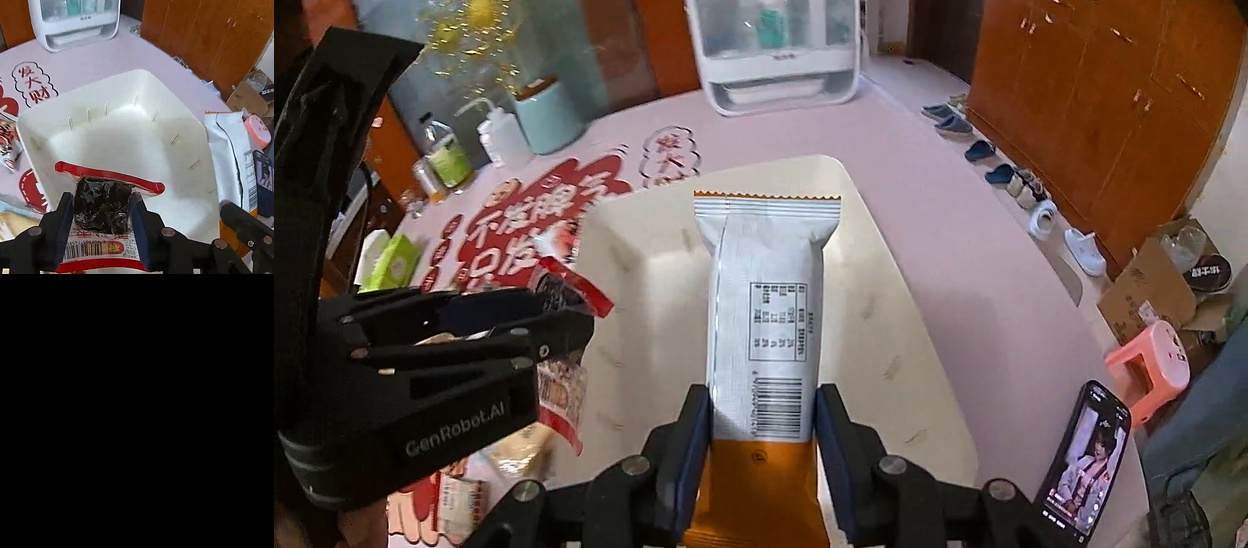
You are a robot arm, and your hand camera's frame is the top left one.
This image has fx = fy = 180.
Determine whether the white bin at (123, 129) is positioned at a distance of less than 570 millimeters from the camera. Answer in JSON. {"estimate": true}
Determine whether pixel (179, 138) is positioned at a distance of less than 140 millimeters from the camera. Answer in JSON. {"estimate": false}
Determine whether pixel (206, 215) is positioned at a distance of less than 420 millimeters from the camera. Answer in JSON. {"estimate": true}
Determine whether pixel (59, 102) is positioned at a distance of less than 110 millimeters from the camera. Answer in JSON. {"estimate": false}
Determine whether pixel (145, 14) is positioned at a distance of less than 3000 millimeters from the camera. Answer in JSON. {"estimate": true}
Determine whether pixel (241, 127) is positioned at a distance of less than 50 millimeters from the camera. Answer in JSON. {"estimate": false}
